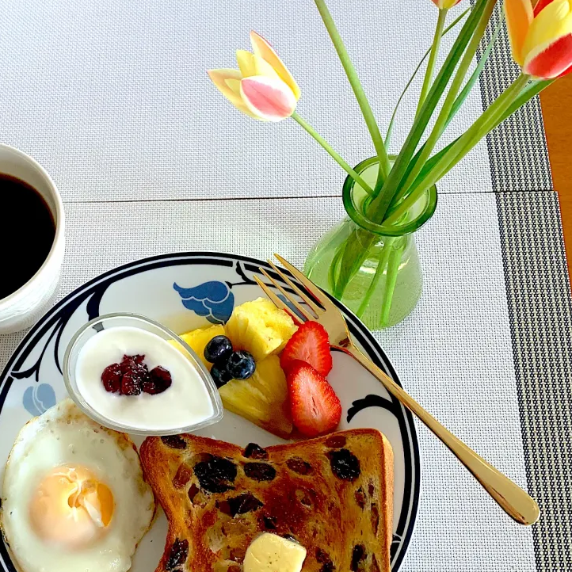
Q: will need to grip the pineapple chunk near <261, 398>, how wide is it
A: It's about 3.1 cm across.
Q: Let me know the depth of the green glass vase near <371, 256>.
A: 53.2 cm or so.
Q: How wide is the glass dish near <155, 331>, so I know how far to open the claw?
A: I'd say 5.9 cm.
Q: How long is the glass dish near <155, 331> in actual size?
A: 8.6 cm or so.
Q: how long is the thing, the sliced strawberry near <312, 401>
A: Around 3.9 cm, longest side.
